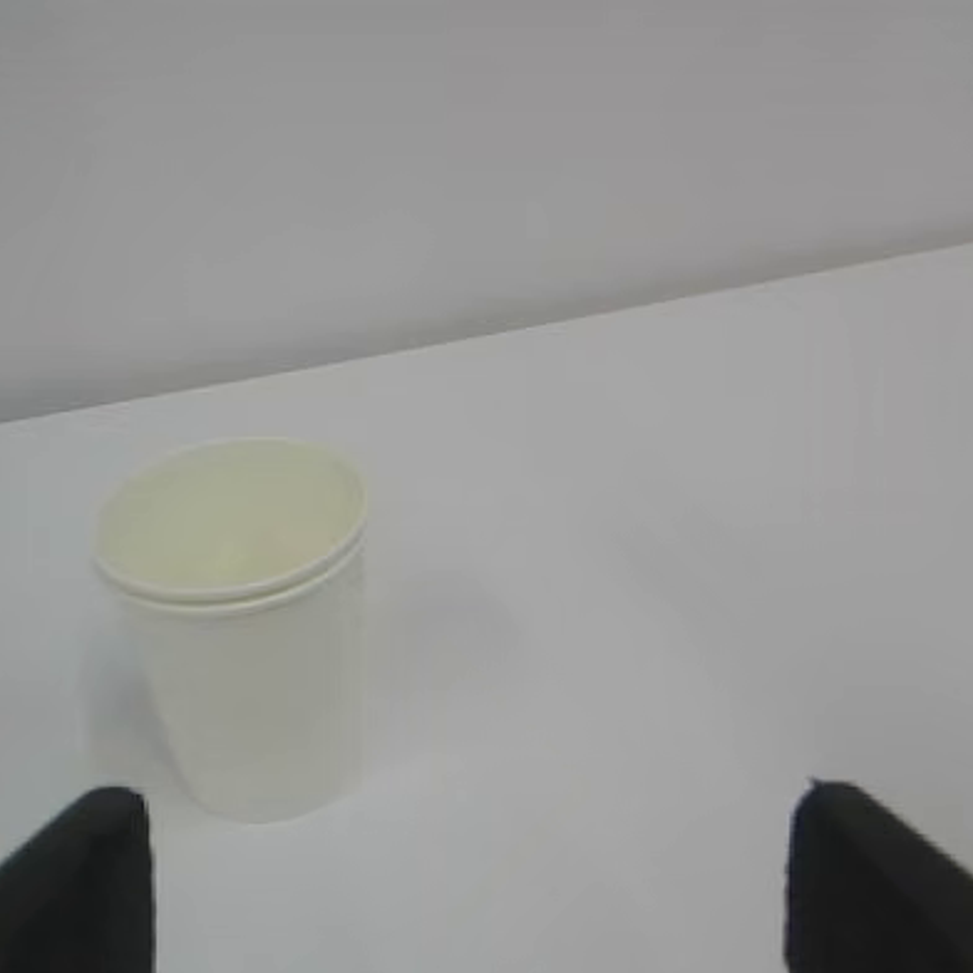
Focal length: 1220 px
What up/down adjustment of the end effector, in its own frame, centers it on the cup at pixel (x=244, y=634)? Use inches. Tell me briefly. Move the gripper 2 inches down.
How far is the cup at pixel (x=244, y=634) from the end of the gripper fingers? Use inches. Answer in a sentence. The gap from the gripper tips to the cup at pixel (x=244, y=634) is around 7 inches.
